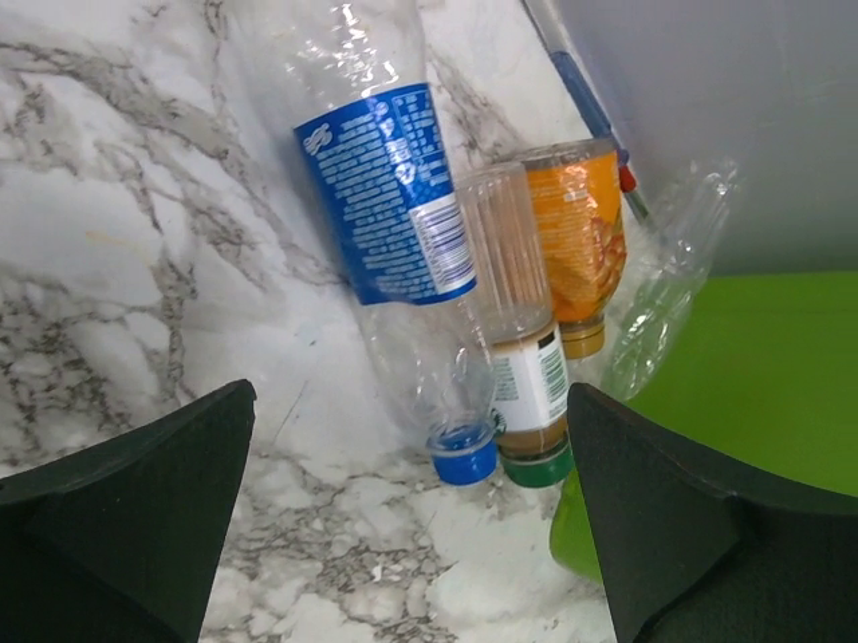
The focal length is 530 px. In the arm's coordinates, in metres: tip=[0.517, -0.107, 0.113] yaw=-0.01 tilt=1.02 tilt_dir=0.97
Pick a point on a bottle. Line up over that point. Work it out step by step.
Bottle: at (514, 294)
Where the gripper would land: (265, 359)
Error right in the image: about 0.099 m
Error up in the image: about 0.026 m
Image right, in the arm's axes = (cos(yaw), sin(yaw)) = (cos(-0.01), sin(-0.01)) = (1.000, -0.010)
Image up, in the arm's axes = (-sin(yaw), cos(yaw)) = (0.010, 1.000)
Move = error right * image right + error up * image up = 0.099 * (1.000, -0.010) + 0.026 * (0.010, 1.000) = (0.099, 0.025) m
Goal = tip + move = (0.517, -0.107) + (0.099, 0.025) = (0.616, -0.082) m
Length of the move = sqrt(0.099^2 + 0.025^2) = 0.102 m
Lined up to begin with (within 0.02 m)? 0.102 >= 0.02, so no
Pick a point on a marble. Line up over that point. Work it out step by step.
Marble: at (168, 271)
Where the gripper would land: (265, 359)
Error right in the image: about -0.036 m
Error up in the image: about 0.036 m
Image right, in the arm's axes = (cos(yaw), sin(yaw)) = (cos(-0.01), sin(-0.01)) = (1.000, -0.010)
Image up, in the arm's axes = (-sin(yaw), cos(yaw)) = (0.010, 1.000)
Move = error right * image right + error up * image up = -0.036 * (1.000, -0.010) + 0.036 * (0.010, 1.000) = (-0.036, 0.036) m
Goal = tip + move = (0.517, -0.107) + (-0.036, 0.036) = (0.481, -0.071) m
Length of the move = sqrt((-0.036)^2 + 0.036^2) = 0.051 m
Lined up to begin with (within 0.02 m)? 0.051 >= 0.02, so no
